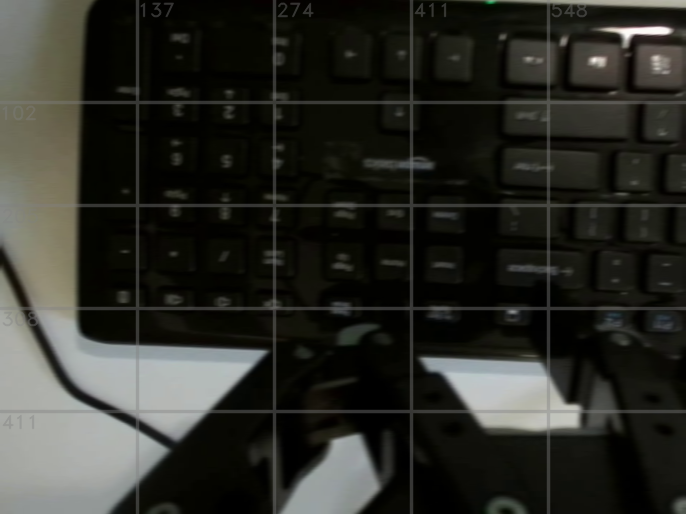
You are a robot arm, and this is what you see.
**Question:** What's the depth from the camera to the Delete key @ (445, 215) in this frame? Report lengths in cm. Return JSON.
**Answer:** {"result_cm": 19.7}

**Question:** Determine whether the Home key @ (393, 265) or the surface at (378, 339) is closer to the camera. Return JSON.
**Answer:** {"result": "surface at (378, 339)"}

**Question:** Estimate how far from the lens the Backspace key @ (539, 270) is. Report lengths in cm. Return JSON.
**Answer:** {"result_cm": 19.5}

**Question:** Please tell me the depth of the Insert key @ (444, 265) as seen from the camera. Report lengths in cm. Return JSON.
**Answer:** {"result_cm": 19.8}

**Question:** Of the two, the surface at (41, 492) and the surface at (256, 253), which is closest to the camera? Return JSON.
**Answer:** {"result": "surface at (256, 253)"}

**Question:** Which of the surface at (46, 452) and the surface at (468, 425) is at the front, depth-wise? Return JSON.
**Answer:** {"result": "surface at (468, 425)"}

